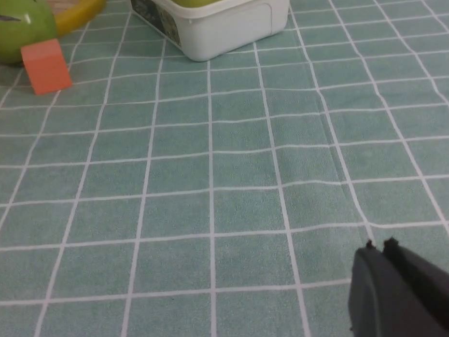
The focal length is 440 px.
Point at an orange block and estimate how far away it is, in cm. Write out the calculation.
Position in the image: (43, 57)
Opposite edges: (38, 42), (53, 91)
Apparent size = √((53 − 38)² + (91 − 42)²) = 51 px
Real size ≈ 4.5 cm
Depth = focal length × real size / apparent size = 440 × 4.5 / 51 = 38.8 cm
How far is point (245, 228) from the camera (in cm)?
27.4
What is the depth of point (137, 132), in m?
0.36
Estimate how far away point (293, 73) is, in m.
0.40
